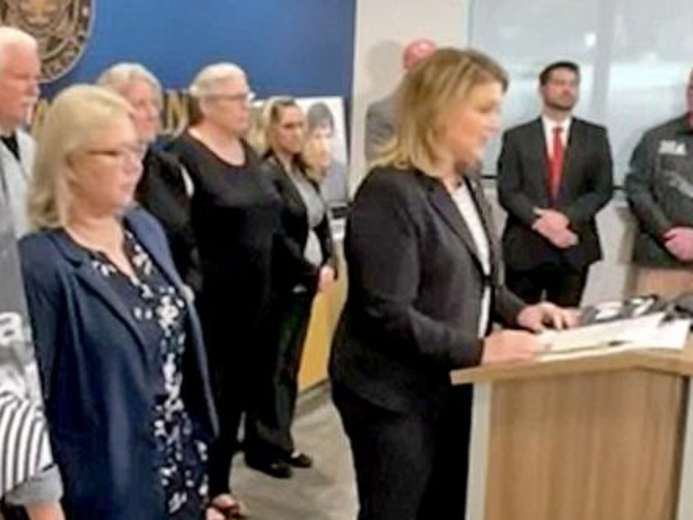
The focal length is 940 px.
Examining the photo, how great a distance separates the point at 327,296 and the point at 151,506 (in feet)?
9.13

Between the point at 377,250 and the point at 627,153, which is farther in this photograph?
the point at 627,153

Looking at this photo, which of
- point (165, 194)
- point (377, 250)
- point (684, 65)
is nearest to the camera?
point (377, 250)

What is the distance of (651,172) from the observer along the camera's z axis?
4316 mm

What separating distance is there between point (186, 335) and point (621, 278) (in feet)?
10.8

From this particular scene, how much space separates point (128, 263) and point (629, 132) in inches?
141

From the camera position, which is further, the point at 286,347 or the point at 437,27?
the point at 437,27

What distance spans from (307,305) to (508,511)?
1.86 m

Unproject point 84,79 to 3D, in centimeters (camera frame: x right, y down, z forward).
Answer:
(-106, -73, 367)

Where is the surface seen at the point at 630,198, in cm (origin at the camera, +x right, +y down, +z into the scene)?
(126, -28, 439)

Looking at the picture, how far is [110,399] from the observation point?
1640 millimetres

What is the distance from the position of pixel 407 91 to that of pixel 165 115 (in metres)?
2.14

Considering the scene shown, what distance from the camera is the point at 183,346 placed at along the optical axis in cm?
182

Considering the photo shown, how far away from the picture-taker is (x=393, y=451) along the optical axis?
2.14 meters

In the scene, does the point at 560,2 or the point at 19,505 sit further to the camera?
the point at 560,2

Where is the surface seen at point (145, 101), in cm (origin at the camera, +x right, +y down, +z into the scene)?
(-71, -56, 323)

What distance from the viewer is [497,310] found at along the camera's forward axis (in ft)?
7.66

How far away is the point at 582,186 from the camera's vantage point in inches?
171

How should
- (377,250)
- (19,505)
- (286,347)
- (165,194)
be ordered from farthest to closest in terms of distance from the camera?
1. (286,347)
2. (165,194)
3. (377,250)
4. (19,505)

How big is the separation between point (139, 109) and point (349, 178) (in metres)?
2.33

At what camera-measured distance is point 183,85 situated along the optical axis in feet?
13.7

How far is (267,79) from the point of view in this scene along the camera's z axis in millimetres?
4729

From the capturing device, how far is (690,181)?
13.7 feet
